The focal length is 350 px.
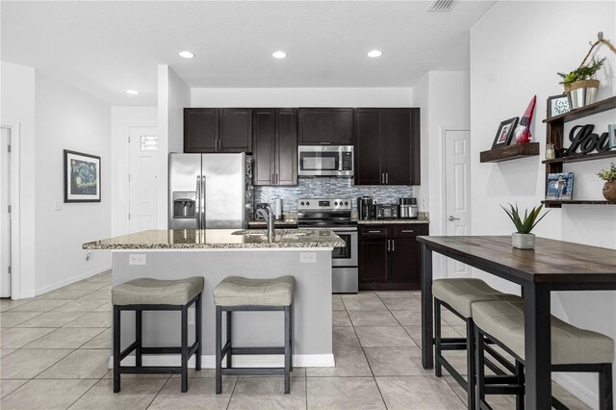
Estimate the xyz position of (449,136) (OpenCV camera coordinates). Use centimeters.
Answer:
(185, -90, 466)

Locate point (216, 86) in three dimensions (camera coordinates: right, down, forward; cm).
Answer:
(-131, -169, 505)

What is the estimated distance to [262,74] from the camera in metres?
4.61

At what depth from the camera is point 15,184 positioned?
431cm

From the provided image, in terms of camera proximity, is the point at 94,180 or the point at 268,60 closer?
the point at 268,60

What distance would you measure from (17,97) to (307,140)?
3.60m

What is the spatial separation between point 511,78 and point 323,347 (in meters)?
2.54

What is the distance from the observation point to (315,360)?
8.33ft

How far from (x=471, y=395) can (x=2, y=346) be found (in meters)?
3.52

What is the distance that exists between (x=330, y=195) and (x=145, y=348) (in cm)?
332

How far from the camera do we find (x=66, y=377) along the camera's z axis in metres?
2.39

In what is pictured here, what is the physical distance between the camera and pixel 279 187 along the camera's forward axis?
529 centimetres

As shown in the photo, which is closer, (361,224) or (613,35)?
(613,35)

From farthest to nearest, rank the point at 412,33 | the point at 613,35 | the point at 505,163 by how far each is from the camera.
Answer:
1. the point at 412,33
2. the point at 505,163
3. the point at 613,35

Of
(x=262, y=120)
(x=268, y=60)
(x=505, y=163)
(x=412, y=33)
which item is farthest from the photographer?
(x=262, y=120)

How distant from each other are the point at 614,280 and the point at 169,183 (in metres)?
4.15

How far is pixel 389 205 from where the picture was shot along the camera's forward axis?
503cm

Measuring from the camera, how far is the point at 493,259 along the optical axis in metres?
1.64

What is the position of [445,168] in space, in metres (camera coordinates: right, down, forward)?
(1.80, -0.47, 4.66)

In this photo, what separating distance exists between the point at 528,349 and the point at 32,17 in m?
4.42

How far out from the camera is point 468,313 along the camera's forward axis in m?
1.87

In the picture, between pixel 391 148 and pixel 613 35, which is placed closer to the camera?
pixel 613 35

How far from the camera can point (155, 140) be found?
6.09 metres
